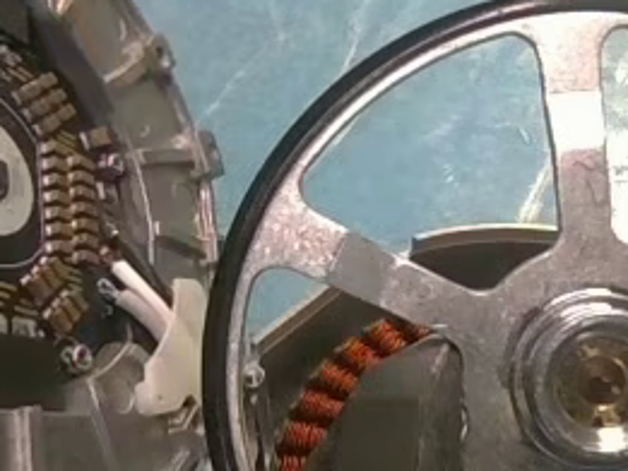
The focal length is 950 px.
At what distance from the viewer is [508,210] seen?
9.22 inches

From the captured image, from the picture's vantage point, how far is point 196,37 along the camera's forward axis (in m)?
0.308

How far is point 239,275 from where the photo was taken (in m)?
0.107

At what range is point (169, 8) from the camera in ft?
1.063

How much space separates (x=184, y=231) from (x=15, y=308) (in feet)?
0.113

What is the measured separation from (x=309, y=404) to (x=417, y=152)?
5.29 inches

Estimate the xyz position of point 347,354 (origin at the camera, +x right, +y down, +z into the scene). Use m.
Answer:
(0.005, 0.018, 0.139)

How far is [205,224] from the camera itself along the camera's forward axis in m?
0.156

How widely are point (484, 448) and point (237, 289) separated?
3.3 cm

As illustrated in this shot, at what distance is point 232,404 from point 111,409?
0.048ft

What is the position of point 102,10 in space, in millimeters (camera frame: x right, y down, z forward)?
(-30, -33, 148)

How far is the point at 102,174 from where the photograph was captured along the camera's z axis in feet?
0.468

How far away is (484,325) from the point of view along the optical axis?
95 millimetres

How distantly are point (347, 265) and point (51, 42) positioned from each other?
0.208 ft

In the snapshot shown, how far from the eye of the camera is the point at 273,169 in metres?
0.106

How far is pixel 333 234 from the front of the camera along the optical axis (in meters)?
0.101

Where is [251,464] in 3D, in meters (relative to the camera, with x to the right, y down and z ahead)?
(-0.008, 0.030, 0.126)
